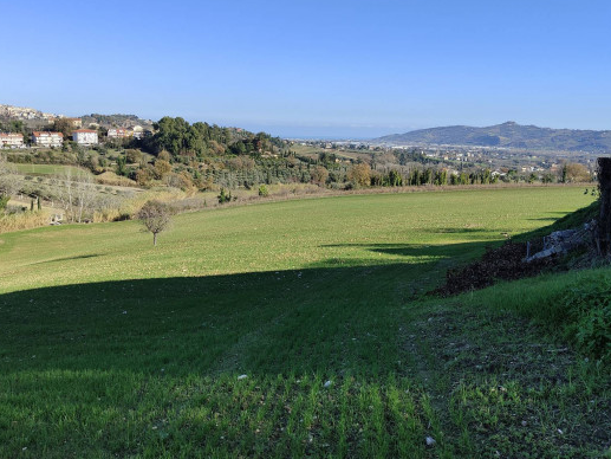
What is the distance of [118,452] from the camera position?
4.68 meters

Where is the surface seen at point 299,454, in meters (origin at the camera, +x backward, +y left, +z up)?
(-4.51, 0.07, -2.40)

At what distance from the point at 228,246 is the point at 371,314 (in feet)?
81.9

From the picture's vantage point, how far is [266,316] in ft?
43.4

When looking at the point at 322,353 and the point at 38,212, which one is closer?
the point at 322,353

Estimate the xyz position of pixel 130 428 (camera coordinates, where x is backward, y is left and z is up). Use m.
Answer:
(-5.14, 2.18, -2.47)

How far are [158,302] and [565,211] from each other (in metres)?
48.7

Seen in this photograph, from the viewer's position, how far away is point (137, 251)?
1498 inches

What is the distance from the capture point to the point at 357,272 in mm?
21642

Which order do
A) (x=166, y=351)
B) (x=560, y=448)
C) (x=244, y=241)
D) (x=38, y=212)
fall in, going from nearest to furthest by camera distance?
(x=560, y=448) < (x=166, y=351) < (x=244, y=241) < (x=38, y=212)

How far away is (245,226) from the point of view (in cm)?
4987

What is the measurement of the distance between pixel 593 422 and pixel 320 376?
358cm

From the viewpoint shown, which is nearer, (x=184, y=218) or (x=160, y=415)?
(x=160, y=415)

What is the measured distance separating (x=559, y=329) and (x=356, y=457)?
4.48 m

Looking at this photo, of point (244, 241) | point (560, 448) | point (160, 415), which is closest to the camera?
point (560, 448)

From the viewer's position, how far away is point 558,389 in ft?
17.4

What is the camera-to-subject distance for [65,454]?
15.2ft

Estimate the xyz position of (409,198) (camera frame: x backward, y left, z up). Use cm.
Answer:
(-7391, -1862, 570)

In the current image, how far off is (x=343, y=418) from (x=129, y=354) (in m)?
6.29

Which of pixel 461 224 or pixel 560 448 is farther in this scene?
pixel 461 224

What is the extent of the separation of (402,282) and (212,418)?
1388 cm

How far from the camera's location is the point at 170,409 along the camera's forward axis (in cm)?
568

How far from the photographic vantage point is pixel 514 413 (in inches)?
196
